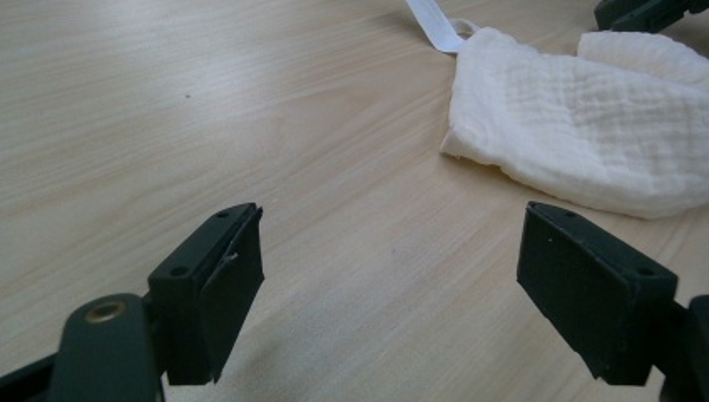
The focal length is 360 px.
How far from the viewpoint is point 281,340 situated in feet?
0.420

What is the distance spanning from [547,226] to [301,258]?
9.3cm

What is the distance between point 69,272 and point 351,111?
5.78 inches

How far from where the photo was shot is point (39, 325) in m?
0.121

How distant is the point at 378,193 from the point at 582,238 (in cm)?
10.2

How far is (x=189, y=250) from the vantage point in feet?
0.234

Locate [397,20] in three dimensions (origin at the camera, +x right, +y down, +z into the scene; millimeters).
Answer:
(32, -136, 272)

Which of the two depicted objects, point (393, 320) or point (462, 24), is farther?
point (462, 24)

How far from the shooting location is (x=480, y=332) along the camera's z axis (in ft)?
0.452

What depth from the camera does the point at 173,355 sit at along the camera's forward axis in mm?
65

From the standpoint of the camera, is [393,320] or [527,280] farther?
[393,320]

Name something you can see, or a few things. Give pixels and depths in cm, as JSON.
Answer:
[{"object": "cloth", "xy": [586, 143], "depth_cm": 18.9}]

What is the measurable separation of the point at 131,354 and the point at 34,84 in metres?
0.208

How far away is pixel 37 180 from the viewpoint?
0.504 ft

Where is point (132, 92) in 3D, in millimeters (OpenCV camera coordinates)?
(-118, -58, 192)

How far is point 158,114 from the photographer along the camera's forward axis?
0.605ft

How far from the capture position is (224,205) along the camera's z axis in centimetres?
15.8

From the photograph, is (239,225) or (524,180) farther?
(524,180)
